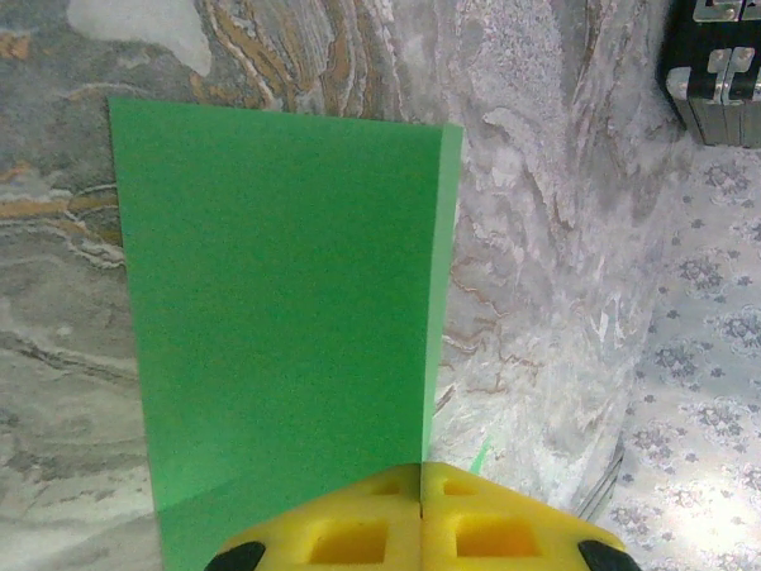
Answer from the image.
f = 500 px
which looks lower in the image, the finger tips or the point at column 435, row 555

the point at column 435, row 555

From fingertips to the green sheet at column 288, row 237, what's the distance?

5.2 centimetres

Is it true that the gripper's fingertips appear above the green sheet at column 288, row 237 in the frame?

no

